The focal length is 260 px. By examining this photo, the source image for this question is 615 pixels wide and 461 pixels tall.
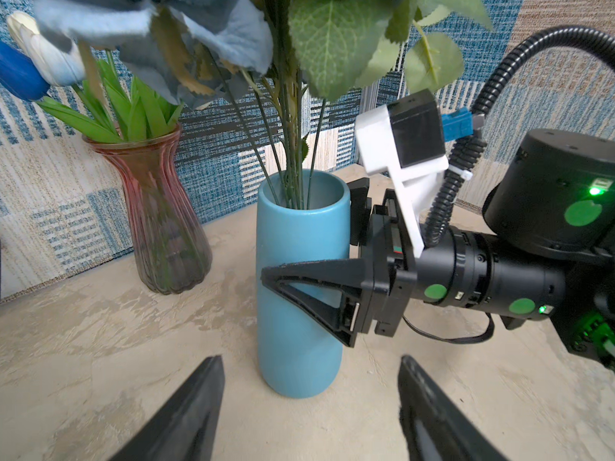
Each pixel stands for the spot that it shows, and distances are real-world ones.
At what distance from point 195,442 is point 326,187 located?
17.9 cm

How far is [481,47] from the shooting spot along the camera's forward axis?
20.82 inches

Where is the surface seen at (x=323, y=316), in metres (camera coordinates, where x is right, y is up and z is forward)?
(0.011, -0.059, 0.190)

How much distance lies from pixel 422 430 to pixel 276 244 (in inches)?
5.13

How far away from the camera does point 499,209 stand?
0.170m

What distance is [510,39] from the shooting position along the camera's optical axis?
492 millimetres

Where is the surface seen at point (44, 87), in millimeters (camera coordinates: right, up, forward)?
(-233, 119, 225)

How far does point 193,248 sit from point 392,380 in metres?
0.308

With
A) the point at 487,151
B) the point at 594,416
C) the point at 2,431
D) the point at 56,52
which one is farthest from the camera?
the point at 487,151

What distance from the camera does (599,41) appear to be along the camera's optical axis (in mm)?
118

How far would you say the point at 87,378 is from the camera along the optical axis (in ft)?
0.966

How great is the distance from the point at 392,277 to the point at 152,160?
11.13 inches

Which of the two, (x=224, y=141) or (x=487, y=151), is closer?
(x=224, y=141)

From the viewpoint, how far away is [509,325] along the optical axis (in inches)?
8.01

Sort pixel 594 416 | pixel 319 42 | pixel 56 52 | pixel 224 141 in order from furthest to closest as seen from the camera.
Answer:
pixel 224 141 > pixel 594 416 > pixel 56 52 > pixel 319 42

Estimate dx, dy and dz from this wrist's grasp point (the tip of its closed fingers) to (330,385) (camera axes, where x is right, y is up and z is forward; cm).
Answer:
(2.6, -11.7, 20.3)

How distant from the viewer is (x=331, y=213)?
17.5 cm

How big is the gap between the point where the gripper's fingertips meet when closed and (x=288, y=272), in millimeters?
87

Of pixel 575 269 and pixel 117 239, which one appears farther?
pixel 117 239

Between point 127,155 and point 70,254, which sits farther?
point 70,254

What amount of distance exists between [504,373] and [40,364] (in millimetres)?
549

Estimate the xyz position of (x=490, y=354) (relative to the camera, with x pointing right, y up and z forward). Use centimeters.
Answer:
(23.4, -14.8, 33.4)

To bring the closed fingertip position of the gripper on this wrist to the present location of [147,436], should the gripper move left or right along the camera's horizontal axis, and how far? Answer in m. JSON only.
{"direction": "left", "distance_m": 0.037}

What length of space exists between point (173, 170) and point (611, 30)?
0.700m

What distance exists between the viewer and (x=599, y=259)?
15.7 centimetres

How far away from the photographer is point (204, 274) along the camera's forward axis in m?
0.404

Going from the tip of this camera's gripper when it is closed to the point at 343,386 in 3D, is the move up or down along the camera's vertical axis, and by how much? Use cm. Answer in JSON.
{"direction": "down", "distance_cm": 11.8}
